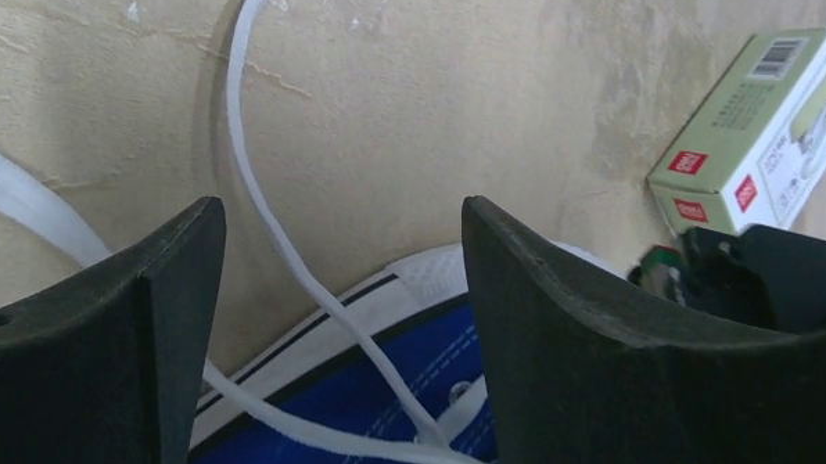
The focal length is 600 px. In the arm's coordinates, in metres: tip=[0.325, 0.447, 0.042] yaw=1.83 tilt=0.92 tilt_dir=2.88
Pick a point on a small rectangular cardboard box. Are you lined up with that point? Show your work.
Small rectangular cardboard box: pixel (761, 129)
Where the gripper would land if lowered vertically: (284, 186)
Gap right in the image ≈ 0.208 m
Gap up in the image ≈ 0.008 m
Image right, in the arm's axes = (cos(yaw), sin(yaw)) = (cos(1.83), sin(1.83)) = (-0.256, 0.967)
Image up, in the arm's axes = (-sin(yaw), cos(yaw)) = (-0.967, -0.256)
Move = gap right × image right + gap up × image up = 0.208 × (-0.256, 0.967) + 0.008 × (-0.967, -0.256) = (-0.061, 0.199) m
Goal = tip + move = (0.325, 0.447) + (-0.061, 0.199) = (0.264, 0.646) m
Distance to move = √((-0.061)² + 0.199²) = 0.208 m
Lined up (within 0.02 m)? 0.208 ≥ 0.02, so no
